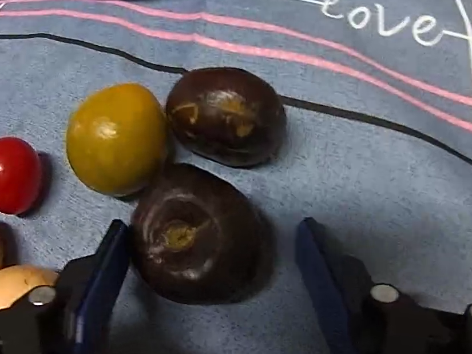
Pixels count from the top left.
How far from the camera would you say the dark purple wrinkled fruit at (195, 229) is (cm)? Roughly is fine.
Around 10 cm.
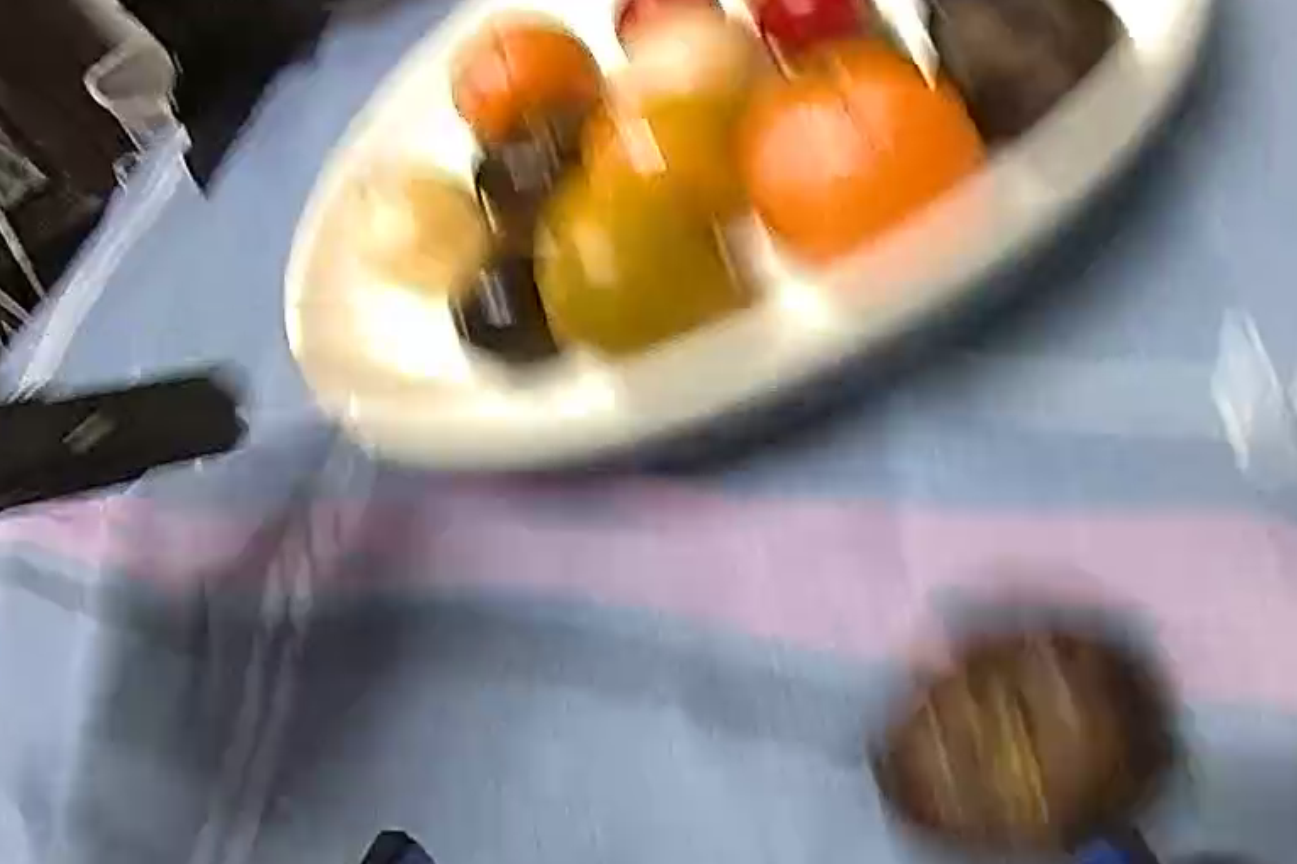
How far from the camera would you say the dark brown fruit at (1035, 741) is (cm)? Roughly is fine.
Around 13 cm.
